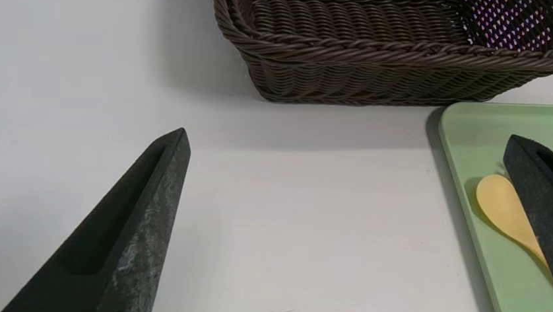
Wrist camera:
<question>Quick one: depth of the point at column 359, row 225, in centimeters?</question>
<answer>32</answer>
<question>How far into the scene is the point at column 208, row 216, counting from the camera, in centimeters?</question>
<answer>31</answer>
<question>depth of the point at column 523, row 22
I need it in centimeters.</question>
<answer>37</answer>
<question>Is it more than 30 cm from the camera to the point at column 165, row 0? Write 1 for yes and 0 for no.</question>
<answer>1</answer>
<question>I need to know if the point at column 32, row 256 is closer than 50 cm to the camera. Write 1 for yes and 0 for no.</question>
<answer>1</answer>
